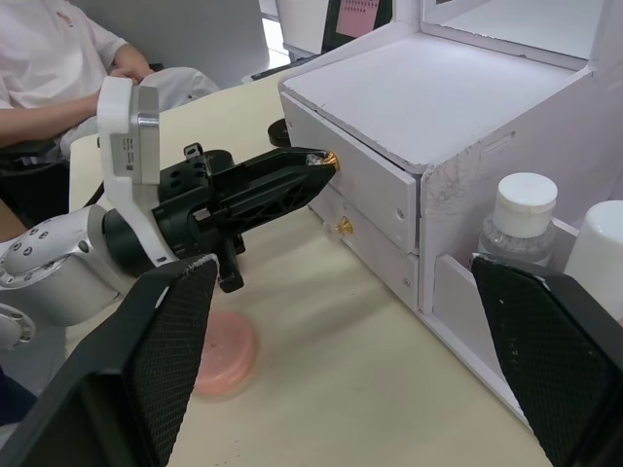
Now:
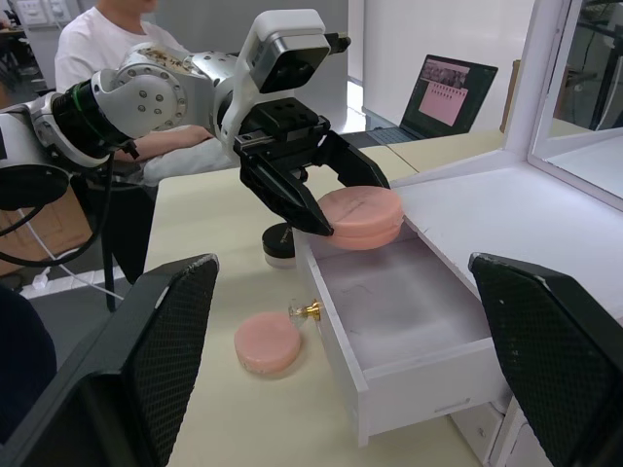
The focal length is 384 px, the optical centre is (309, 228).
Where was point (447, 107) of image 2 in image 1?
[362, 22]
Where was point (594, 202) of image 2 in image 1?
[481, 52]
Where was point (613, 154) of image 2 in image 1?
[494, 2]
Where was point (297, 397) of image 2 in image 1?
[242, 304]
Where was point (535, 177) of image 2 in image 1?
[429, 42]
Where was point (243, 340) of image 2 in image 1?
hidden
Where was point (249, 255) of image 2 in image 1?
hidden
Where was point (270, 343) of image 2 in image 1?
hidden
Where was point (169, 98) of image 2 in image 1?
moved
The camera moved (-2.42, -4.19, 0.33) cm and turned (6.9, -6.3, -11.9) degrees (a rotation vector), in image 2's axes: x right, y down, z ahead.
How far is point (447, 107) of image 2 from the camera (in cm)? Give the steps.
Match in image 1: (362, 22)
Lens distortion: small
Corrected for the turn = (362, 22) rotated by (-6.9, 6.3, 11.9) degrees = (438, 92)
Disparity in y = 92 - 107 = -15 px
Pixels from centre = 92 - 228 = -136 px
Depth = (focal length * move down - pixels from centre * move ahead) / disparity = (384 * (-4.19) - (-136) * 0.33) / (-15) = (-1608.96 - (-44.88)) / (-15) = -1564.08 / (-15) = 104.3 cm
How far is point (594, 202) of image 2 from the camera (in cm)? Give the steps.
Match in image 1: (481, 52)
Lens distortion: small
Corrected for the turn = (481, 52) rotated by (-6.9, 6.3, 11.9) degrees = (555, 140)
Disparity in y = 140 - 202 = -62 px
Pixels from centre = 140 - 228 = -88 px
Depth = (focal length * move down - pixels from centre * move ahead) / disparity = (384 * (-4.19) - (-88) * 0.33) / (-62) = (-1608.96 - (-29.04)) / (-62) = -1579.92 / (-62) = 25.5 cm
